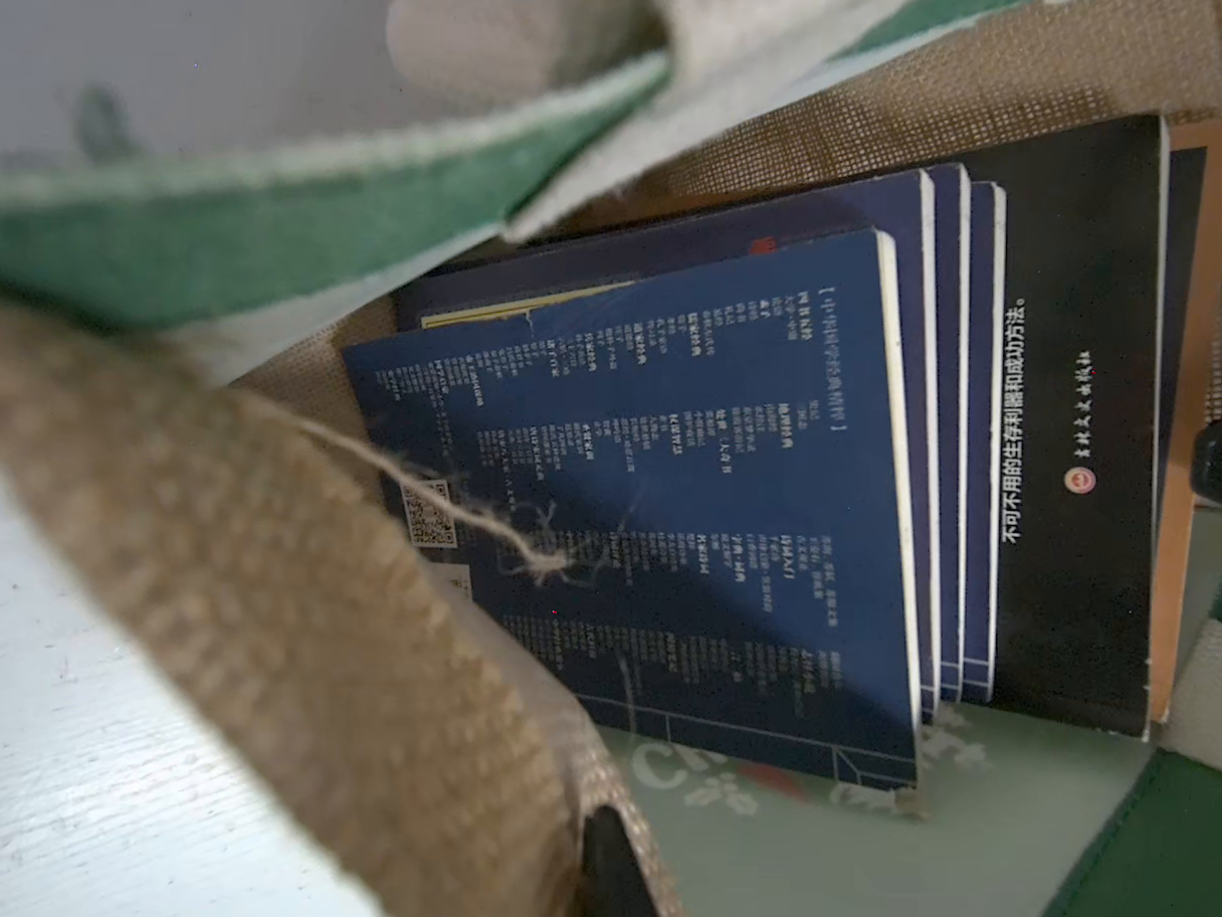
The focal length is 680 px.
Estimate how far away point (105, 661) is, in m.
0.23
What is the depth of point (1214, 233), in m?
0.17
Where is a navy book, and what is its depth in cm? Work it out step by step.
Location: (675, 422)
Opposite edges: (615, 287), (720, 752)
Size in the image = √((720 − 615)² + (752 − 287)²) = 477 px
Actual size ≈ 12.2 cm
Distance = focal length × actual size / size in the image = 680 × 12.2 / 477 = 17.4 cm
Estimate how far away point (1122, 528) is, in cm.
17.7
